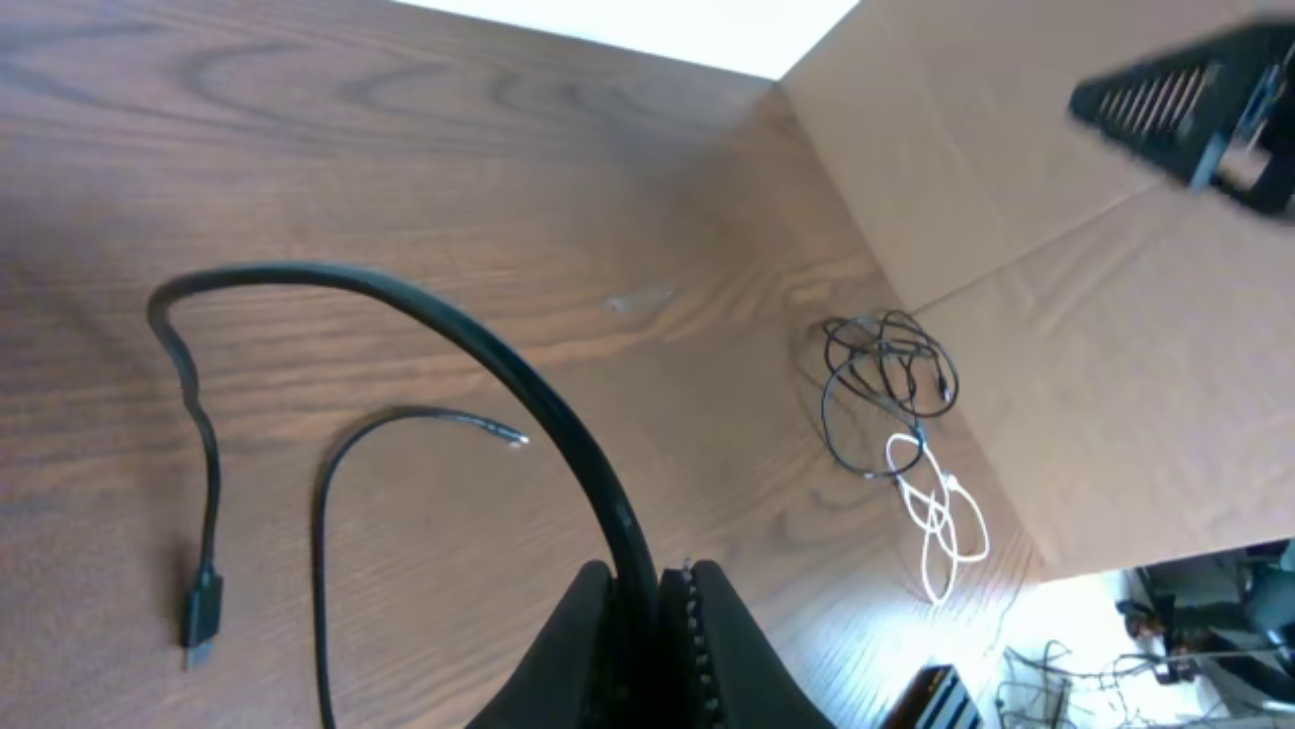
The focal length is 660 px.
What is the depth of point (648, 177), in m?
0.68
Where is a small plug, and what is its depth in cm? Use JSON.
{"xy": [209, 586], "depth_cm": 30.7}
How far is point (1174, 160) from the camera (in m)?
0.28
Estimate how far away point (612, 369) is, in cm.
53.3
